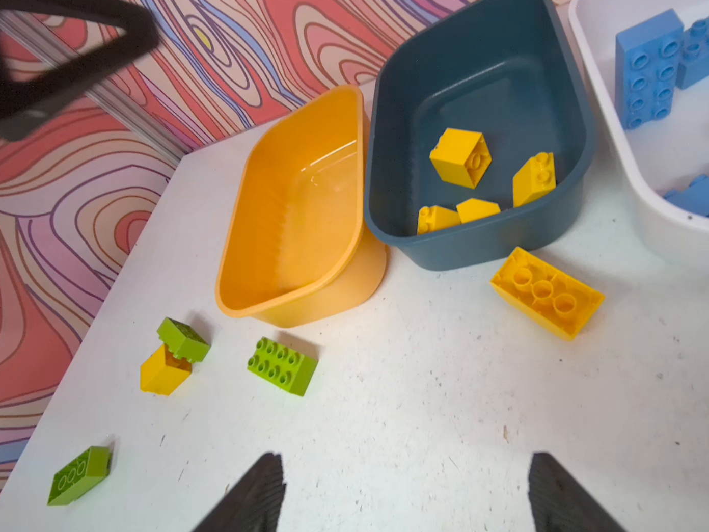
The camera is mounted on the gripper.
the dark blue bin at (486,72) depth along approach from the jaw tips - 35.4 cm
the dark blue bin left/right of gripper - right
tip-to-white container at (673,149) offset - 19.5 cm to the right, 5.5 cm up, 18.9 cm forward
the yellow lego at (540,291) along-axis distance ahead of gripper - 13.5 cm
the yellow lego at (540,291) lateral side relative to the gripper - right
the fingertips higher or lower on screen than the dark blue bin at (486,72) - lower
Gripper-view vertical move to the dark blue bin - up
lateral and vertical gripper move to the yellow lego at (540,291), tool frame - 9.5 cm to the right, 2.2 cm down
